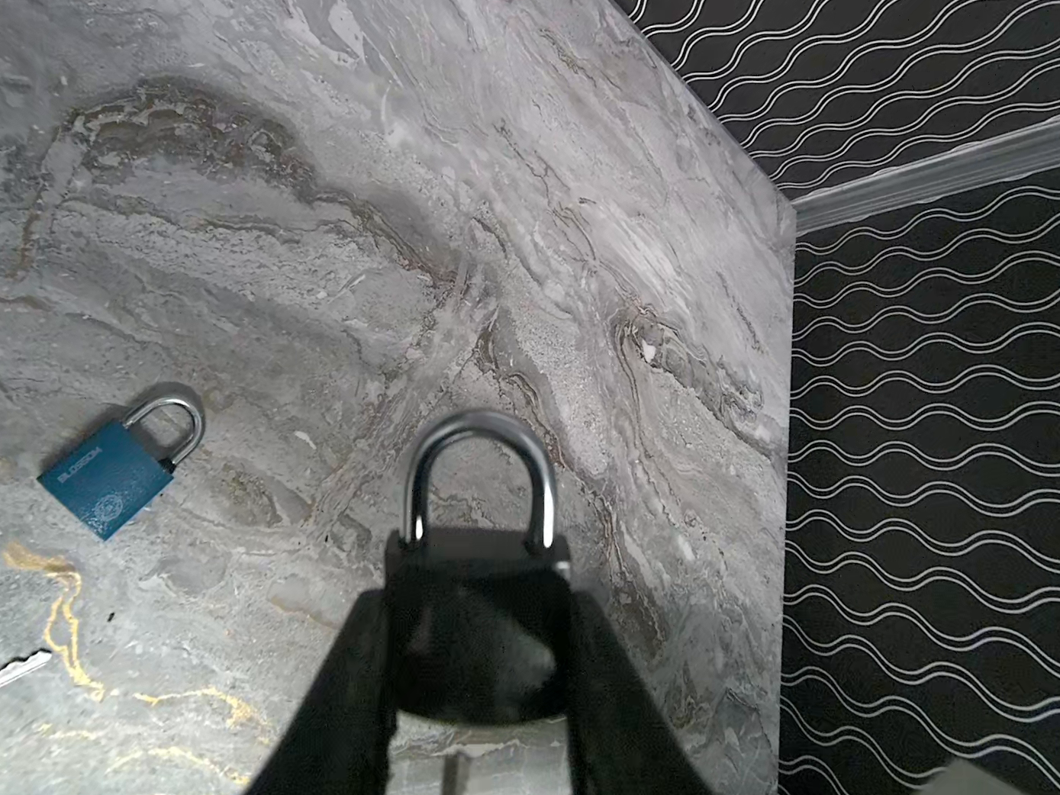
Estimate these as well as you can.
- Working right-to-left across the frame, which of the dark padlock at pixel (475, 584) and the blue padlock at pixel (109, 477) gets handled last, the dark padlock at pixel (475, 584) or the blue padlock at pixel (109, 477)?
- the blue padlock
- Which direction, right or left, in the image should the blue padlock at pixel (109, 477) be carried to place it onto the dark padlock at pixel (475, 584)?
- right
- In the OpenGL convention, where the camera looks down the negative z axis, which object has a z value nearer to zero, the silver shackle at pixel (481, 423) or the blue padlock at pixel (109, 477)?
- the silver shackle
